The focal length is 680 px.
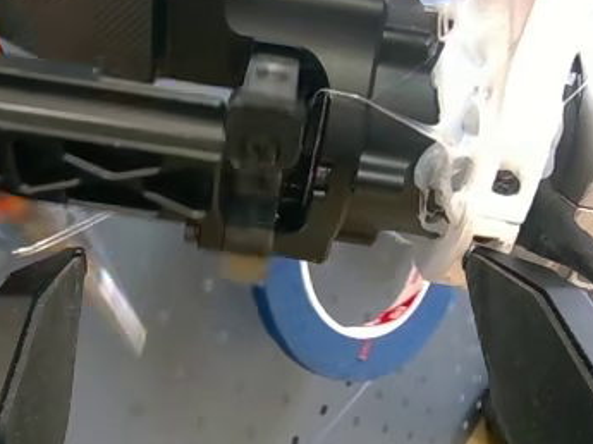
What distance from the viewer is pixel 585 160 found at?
13.7 cm

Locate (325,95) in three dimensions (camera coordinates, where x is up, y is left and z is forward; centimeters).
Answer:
(2.4, -0.5, 13.2)

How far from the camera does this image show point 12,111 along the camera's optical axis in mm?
125

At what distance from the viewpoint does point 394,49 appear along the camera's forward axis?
0.140m

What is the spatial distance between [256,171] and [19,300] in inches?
1.92

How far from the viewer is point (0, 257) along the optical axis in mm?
201

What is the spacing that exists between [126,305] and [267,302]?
0.060 meters

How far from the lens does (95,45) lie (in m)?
0.169

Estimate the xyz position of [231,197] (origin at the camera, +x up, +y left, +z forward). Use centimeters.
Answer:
(0.5, 1.3, 13.0)

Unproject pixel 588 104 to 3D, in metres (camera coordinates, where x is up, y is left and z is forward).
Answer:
(0.023, -0.056, 0.136)

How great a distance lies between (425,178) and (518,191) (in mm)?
17

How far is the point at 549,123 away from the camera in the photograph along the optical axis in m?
0.126

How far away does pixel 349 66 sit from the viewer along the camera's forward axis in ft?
0.435

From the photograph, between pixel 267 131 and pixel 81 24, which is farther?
pixel 81 24

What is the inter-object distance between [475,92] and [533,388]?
5.6 cm

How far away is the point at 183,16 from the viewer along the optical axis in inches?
6.65

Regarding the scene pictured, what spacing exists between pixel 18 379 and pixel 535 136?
0.316 ft

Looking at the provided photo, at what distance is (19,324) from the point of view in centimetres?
9.3

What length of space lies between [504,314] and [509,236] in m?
0.020
